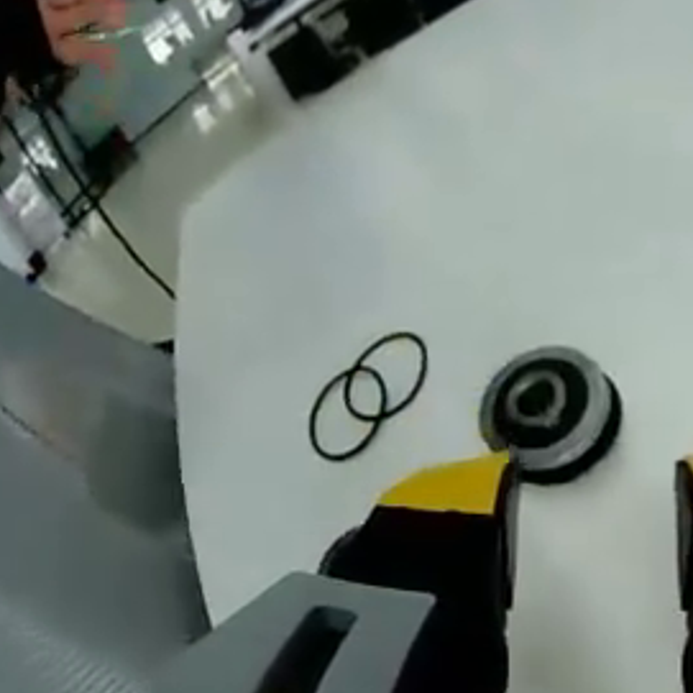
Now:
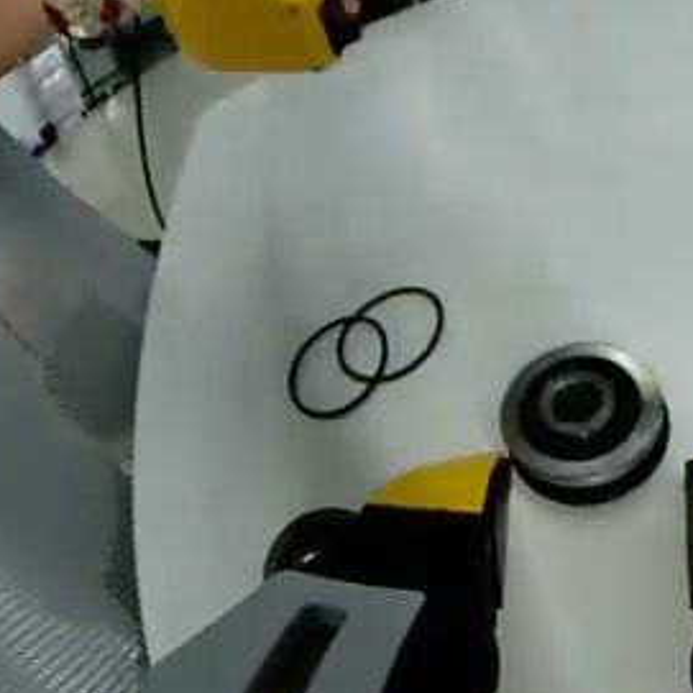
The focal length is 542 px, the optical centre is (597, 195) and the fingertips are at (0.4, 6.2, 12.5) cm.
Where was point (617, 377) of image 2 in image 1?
[567, 371]
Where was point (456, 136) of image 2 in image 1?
[411, 188]
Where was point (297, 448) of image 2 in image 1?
[326, 491]
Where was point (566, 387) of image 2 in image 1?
[527, 387]
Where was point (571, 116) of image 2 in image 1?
[509, 149]
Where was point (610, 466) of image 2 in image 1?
[570, 446]
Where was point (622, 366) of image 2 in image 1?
[571, 362]
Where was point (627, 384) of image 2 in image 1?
[575, 375]
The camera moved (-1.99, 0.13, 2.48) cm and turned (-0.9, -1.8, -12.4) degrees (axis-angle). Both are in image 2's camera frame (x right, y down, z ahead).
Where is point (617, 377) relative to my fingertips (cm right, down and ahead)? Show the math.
Same point in image 1: (567, 371)
Lens distortion: small
Without the rotation = (567, 371) rotated by (0.9, 1.8, 12.4) degrees = (548, 353)
Parallax in x = 548 − 617 = -69 px
Pixels from centre = 548 − 597 = -49 px
Depth = (focal length × move right − pixels from centre × move ahead) / parallax = (542 × (-1.99) − (-49) × 2.48) / (-69) = (-1078.58 − (-121.52)) / (-69) = -957.06 / (-69) = 13.9 cm
Right of the camera = (x − centre x) × depth / focal length = (617 − 597) × 13.9 / 542 = 0.5 cm
Down from the camera = (y − centre y) × depth / focal length = (377 − 195) × 13.9 / 542 = 4.7 cm
Offset = (right, down, depth) − fingertips = (0.5, 4.7, 13.9) − (0.4, 6.2, 12.5) = (0.1, -1.5, 1.4) cm
Would closing now pinch that exact spot? maybe
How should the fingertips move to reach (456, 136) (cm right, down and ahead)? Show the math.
Same point in image 1: (411, 188)
Lens distortion: too large to triangulate
Depth by eye ≈ 29.2 cm
Right of the camera ≈ -7.8 cm
Down from the camera ≈ -3.3 cm
Offset = (right, down, depth) − fingertips = (-7.8, -3.3, 29.2) − (0.4, 6.2, 12.5) = (-8.2, -9.5, 16.7) cm
Would closing now pinch that exact spot? no
